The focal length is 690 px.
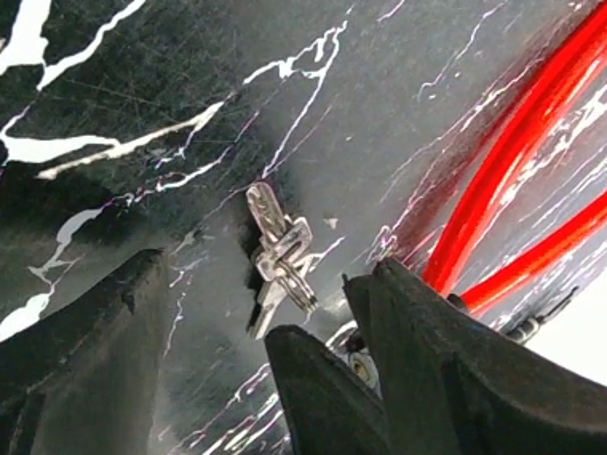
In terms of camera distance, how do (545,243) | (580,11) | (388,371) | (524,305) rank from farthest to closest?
(524,305)
(545,243)
(580,11)
(388,371)

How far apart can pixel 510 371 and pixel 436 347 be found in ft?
0.04

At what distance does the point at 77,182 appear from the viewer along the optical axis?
0.400ft

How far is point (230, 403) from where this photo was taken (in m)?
0.27

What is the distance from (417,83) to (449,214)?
0.10 meters

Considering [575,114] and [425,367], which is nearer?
[425,367]

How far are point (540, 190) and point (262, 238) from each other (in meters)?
0.20

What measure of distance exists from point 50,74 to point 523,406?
78 mm

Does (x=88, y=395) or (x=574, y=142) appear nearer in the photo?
(x=88, y=395)

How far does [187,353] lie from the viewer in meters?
0.21

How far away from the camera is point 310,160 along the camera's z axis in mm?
169

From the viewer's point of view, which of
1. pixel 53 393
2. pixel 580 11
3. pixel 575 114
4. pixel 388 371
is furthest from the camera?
pixel 575 114

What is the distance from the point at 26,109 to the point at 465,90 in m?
0.13

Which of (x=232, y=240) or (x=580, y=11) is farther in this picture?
(x=580, y=11)

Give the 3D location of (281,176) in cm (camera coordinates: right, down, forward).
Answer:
(-0.5, -1.2, 16.7)

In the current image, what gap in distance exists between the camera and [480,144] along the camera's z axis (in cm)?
23.6

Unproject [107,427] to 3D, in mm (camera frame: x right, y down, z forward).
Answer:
(-28, 28, 99)

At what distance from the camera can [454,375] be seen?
0.09 m

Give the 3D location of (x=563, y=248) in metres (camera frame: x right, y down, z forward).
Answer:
(0.131, 0.010, 0.355)

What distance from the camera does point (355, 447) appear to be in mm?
169

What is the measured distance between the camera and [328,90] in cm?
15.2

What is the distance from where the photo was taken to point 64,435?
0.258 feet

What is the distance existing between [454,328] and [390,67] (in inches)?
3.11
